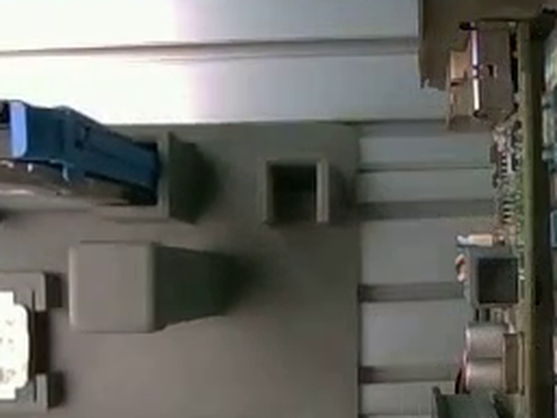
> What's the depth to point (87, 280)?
28.2 cm.
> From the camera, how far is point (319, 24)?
42.3 cm.
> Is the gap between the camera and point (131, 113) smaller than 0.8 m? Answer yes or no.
Yes.
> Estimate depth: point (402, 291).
40.8 cm.
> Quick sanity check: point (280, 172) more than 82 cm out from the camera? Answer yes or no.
No.
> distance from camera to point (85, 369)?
42.4 cm.
